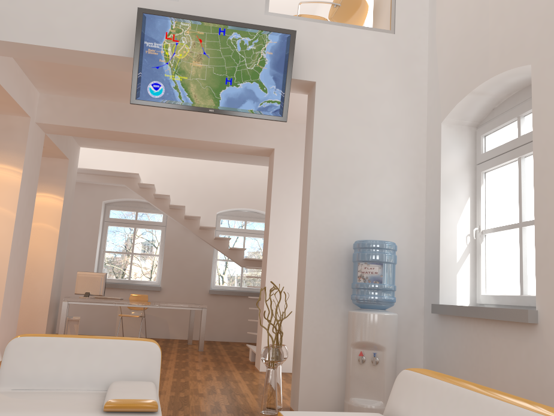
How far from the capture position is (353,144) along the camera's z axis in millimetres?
4968

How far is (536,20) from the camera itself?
352cm

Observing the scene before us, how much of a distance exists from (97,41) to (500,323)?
4.01 metres

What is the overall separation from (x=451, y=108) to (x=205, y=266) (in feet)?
23.8

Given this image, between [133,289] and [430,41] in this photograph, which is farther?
[133,289]

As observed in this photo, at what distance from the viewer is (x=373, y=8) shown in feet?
17.2

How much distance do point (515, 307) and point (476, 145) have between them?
153cm

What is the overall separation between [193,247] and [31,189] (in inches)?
169

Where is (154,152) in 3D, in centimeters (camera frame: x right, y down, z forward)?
(-222, -101, 967)

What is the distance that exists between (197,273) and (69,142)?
3.64m

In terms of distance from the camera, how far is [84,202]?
35.0ft

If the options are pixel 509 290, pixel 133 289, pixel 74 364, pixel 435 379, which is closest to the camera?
pixel 435 379

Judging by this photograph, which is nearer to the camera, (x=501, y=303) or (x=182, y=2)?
(x=501, y=303)

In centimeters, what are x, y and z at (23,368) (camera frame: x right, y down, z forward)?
(-148, 93, 313)

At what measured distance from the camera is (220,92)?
4.72 m

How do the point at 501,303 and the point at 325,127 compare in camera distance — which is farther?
the point at 325,127

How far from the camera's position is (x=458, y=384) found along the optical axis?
231 centimetres

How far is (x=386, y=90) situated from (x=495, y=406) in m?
3.64

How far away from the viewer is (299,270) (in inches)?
196

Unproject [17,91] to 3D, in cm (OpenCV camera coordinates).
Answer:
(-300, -135, 616)

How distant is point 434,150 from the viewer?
490 cm

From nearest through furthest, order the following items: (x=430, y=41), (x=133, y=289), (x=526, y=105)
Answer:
(x=526, y=105) < (x=430, y=41) < (x=133, y=289)

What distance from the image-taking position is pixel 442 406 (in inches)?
91.2
